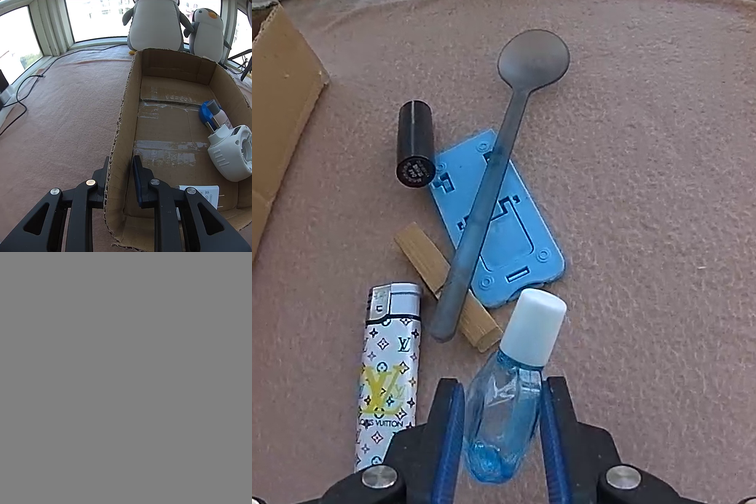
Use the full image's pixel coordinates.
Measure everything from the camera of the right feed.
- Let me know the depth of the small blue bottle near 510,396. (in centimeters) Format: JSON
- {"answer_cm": 11.5}
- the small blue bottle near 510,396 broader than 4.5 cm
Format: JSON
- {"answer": false}
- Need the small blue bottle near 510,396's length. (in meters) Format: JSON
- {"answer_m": 0.054}
